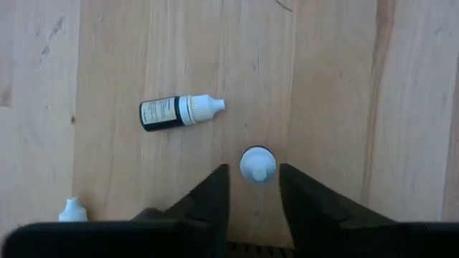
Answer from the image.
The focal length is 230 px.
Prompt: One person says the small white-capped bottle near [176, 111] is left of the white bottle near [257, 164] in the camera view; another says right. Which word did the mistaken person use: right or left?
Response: right

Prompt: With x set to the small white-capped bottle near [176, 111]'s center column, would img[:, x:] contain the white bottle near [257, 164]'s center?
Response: yes

